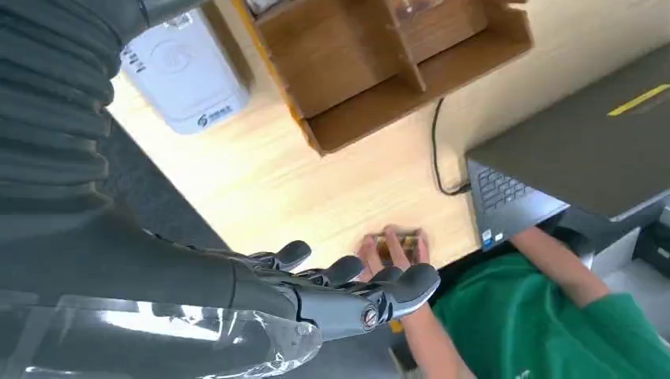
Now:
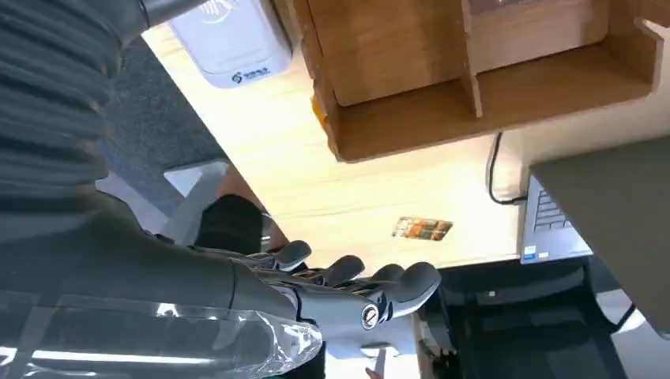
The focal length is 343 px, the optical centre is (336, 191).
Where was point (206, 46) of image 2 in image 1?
[171, 95]
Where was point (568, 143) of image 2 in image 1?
[486, 126]
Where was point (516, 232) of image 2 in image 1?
[470, 222]
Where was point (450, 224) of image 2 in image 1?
[416, 230]
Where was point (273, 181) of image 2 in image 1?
[246, 226]
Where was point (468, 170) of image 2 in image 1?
[417, 170]
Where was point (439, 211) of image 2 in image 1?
[403, 218]
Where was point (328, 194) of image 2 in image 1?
[301, 228]
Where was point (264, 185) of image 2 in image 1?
[237, 235]
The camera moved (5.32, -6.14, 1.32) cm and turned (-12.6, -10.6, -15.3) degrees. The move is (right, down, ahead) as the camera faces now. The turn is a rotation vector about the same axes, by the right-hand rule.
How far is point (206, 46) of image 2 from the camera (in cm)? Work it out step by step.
Same point in image 1: (171, 95)
Lens distortion: small
With the camera's turn undone = (171, 95) rotated by (12.6, 10.6, 15.3) degrees = (272, -18)
Parallax in x = 272 - 206 = 66 px
Pixels from centre = 272 - 336 = -64 px
Depth = (focal length × move right - pixels from centre × move ahead) / parallax = (343 × 5.32 - (-64) × 1.32) / 66 = (1824.76 - (-84.48)) / 66 = 1909.24 / 66 = 28.9 cm
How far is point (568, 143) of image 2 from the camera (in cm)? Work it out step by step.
Same point in image 1: (486, 126)
Lens distortion: small
With the camera's turn undone = (486, 126) rotated by (12.6, 10.6, 15.3) degrees = (607, 92)
Parallax in y = 92 - 143 = -51 px
Pixels from centre = 92 - 191 = -99 px
Depth = (focal length × move down - pixels from centre × move ahead) / parallax = (343 × (-6.14) - (-99) × 1.32) / (-51) = (-2106.02 - (-130.68)) / (-51) = -1975.34 / (-51) = 38.7 cm
